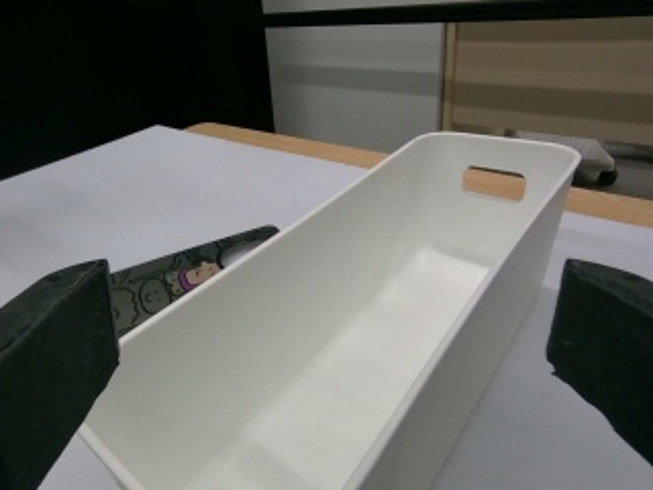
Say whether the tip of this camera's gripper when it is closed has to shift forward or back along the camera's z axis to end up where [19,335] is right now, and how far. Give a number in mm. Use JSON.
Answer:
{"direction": "back", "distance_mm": 53}

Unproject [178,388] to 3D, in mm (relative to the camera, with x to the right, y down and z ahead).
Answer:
(-62, 60, 180)

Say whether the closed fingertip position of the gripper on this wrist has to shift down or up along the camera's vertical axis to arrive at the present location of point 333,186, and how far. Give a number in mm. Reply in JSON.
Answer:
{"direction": "up", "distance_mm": 69}

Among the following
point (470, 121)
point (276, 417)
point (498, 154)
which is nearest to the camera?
point (276, 417)

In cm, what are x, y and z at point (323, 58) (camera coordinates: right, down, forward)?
(-1.4, -70.8, 168.2)

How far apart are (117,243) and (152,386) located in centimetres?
27.7

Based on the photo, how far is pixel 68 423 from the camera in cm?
7.2

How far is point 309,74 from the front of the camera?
175.6 cm

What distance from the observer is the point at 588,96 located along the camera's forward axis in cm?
129.0

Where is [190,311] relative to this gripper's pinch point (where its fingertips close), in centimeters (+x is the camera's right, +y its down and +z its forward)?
(-5.5, 2.0, 6.3)

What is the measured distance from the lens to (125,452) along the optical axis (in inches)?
6.27

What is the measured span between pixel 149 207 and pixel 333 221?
304 mm

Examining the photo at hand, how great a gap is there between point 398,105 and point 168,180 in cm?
123.8

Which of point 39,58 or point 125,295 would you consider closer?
point 125,295

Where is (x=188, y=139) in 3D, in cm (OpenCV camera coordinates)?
(-21.5, -16.4, 67.5)

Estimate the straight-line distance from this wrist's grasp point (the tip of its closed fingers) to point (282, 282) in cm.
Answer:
11.0

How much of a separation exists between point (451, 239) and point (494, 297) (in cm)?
16.3

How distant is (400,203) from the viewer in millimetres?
307

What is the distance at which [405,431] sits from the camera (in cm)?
12.9

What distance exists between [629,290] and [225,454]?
0.637ft

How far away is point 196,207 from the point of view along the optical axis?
46.1 cm

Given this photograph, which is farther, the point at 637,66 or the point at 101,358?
the point at 637,66

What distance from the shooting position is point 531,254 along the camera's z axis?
8.92 inches

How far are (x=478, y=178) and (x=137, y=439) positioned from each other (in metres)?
0.44

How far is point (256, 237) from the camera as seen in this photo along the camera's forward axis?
381 mm

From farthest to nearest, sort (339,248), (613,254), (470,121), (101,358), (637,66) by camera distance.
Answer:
(470,121), (637,66), (613,254), (339,248), (101,358)

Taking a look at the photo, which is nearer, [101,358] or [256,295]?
[101,358]
